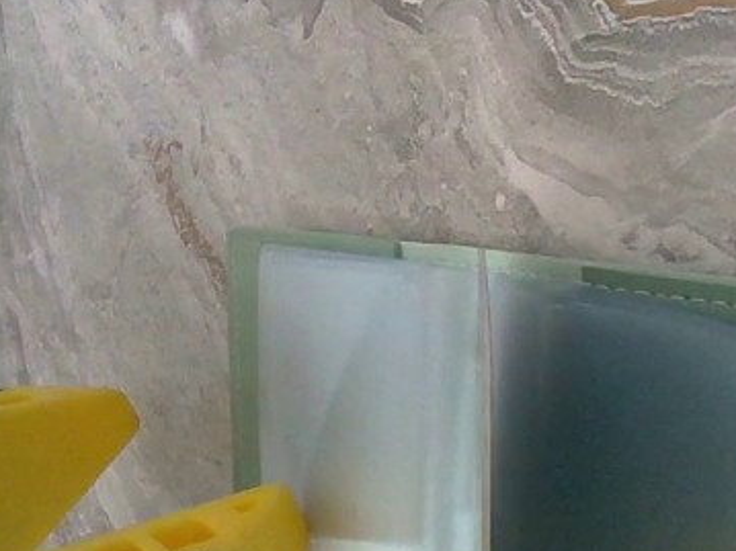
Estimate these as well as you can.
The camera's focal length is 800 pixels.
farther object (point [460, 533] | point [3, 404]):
point [3, 404]
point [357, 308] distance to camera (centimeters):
15
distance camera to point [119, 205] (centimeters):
28
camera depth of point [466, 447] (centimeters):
12
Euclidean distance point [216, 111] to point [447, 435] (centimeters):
13
